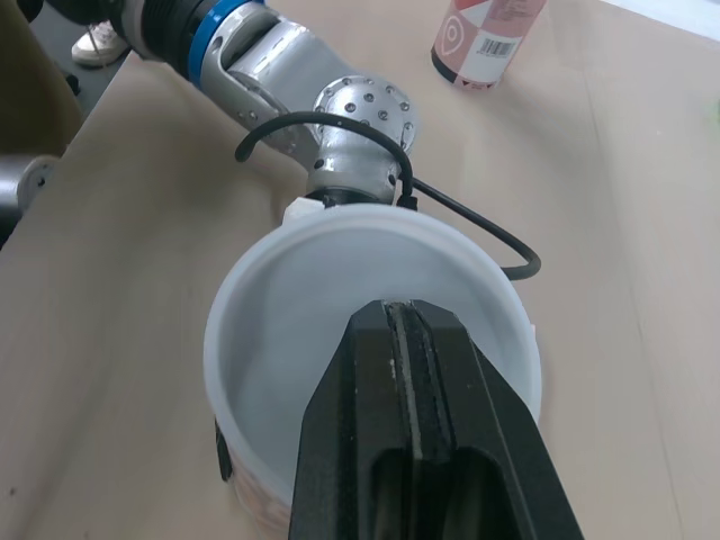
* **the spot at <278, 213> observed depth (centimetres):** 26.5
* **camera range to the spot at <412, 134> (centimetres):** 22.6
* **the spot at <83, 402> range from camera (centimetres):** 19.2
